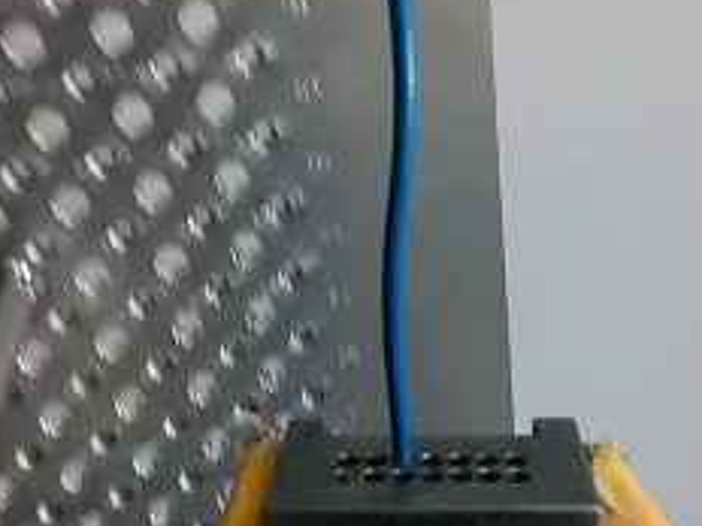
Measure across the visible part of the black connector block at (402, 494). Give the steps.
True span ≈ 3.9 cm
Endpoints: (270, 494), (594, 494)
Span in pixels = 594 - 270 = 324 px
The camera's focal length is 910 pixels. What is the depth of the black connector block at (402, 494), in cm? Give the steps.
Depth = focal length · true span / span in pixels = 910 · 3.9 / 324 = 11.0 cm
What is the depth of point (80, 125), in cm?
22.0
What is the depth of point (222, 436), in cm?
26.8
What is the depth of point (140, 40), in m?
0.215
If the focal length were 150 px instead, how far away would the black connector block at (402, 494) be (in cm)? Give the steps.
Depth = focal length · true span / span in pixels = 150 · 3.9 / 324 = 1.8 cm
